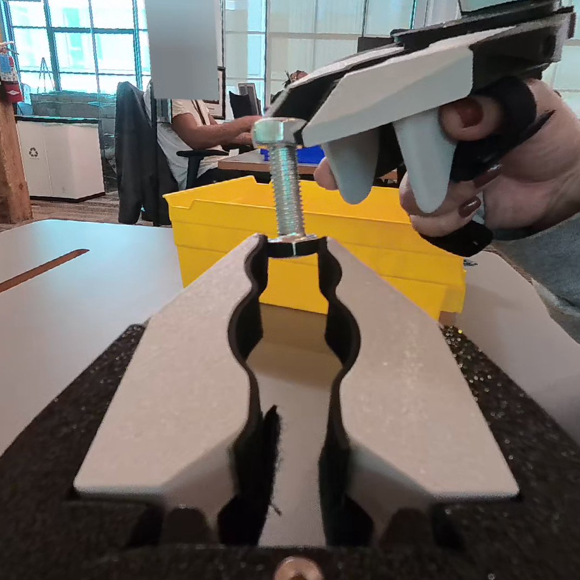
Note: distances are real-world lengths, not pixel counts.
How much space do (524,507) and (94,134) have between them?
504.4 cm

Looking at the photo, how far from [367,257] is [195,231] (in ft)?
0.57

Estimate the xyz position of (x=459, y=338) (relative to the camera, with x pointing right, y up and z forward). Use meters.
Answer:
(0.036, -0.010, 0.092)

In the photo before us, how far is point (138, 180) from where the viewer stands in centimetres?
204.6

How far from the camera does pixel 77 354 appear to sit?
1.119 ft

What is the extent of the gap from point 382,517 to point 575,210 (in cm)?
21.7

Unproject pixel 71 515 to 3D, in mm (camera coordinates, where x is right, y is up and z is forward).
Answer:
(-30, -31, 61)

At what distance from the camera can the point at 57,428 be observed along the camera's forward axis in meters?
0.07

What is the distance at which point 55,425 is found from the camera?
0.240 feet

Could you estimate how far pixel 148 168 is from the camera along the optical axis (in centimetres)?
200.2

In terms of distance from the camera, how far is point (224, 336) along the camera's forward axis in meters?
0.09

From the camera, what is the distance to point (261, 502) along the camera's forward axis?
0.708ft

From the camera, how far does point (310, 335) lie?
389mm

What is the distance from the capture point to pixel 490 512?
61 millimetres

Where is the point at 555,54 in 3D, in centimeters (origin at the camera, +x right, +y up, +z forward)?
(9.9, 8.8, 15.9)
